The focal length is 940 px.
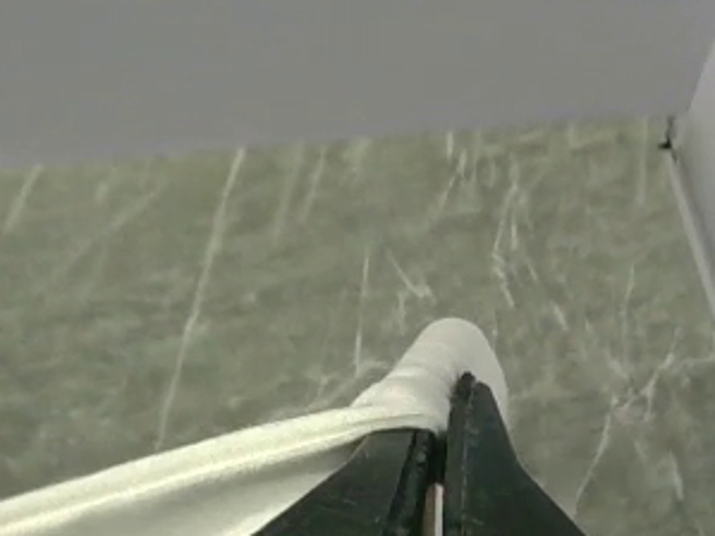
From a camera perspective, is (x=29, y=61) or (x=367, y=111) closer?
(x=29, y=61)

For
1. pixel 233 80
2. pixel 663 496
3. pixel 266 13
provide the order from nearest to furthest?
pixel 663 496 < pixel 266 13 < pixel 233 80

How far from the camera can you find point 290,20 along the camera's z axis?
2.107 feet

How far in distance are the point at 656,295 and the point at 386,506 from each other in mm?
609

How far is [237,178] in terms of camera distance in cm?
72.9

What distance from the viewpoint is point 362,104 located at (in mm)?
719

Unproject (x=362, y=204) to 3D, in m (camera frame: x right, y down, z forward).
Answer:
(0.005, -0.047, 0.713)

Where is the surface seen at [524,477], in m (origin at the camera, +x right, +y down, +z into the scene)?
(0.018, 0.023, 0.102)

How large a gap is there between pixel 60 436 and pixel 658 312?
413mm

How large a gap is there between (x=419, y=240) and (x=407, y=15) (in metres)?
0.160

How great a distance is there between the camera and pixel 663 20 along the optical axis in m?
0.667

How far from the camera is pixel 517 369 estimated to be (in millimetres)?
638

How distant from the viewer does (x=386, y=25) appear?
0.653 metres

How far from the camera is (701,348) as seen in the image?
640mm

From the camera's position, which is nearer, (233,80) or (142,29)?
(142,29)

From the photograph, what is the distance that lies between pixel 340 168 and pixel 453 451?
24.68 inches

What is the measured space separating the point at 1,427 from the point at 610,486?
394 millimetres

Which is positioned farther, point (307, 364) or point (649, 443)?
point (307, 364)

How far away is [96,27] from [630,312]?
40.8cm

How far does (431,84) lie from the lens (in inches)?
27.82

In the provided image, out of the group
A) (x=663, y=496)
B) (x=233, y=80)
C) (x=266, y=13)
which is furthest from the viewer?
(x=233, y=80)

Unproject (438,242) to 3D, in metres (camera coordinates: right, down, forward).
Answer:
(0.061, -0.018, 0.693)

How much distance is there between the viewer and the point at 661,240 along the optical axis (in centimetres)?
68.8
